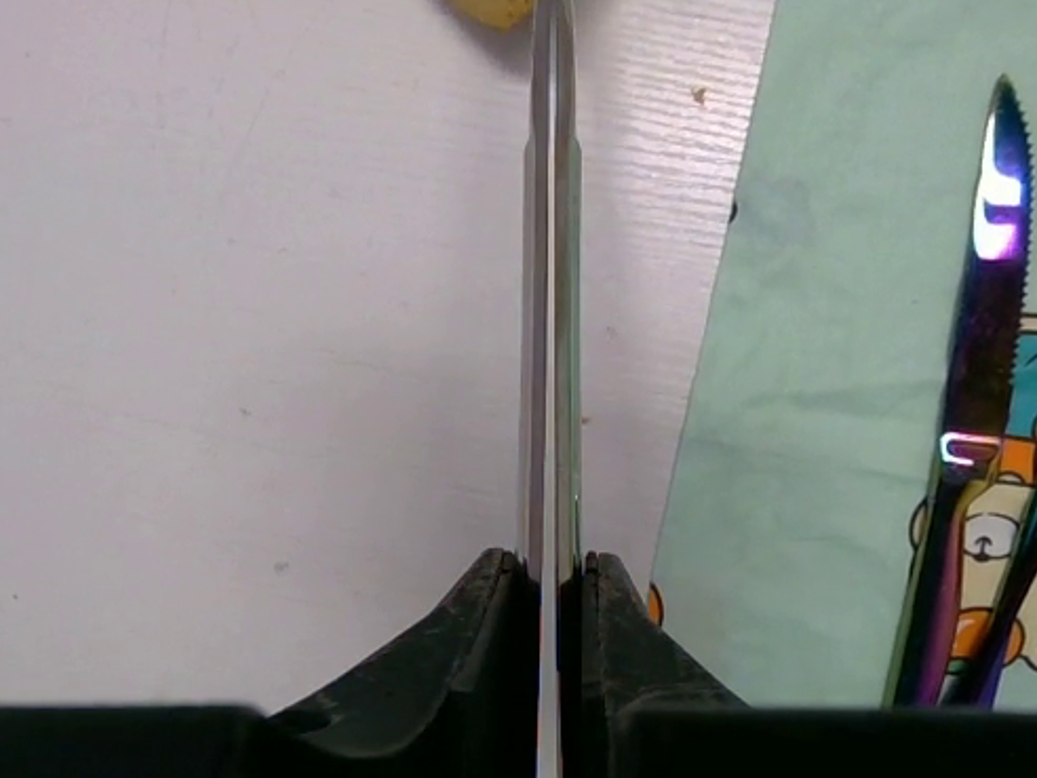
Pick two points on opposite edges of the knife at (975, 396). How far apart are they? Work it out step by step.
True size ≈ 2.1 cm
Edges: (942, 390), (1008, 402)
Size in the image = √((1008 - 942)² + (402 - 390)²) = 67 px
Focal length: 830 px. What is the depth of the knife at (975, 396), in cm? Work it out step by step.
Distance = focal length × true size / size in the image = 830 × 2.1 / 67 = 26.0 cm
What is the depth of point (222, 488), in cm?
29.3
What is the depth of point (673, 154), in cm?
25.0
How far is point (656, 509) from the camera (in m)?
0.275
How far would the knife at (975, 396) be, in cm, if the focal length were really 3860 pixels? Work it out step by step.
Distance = focal length × true size / size in the image = 3860 × 2.1 / 67 = 121.0 cm
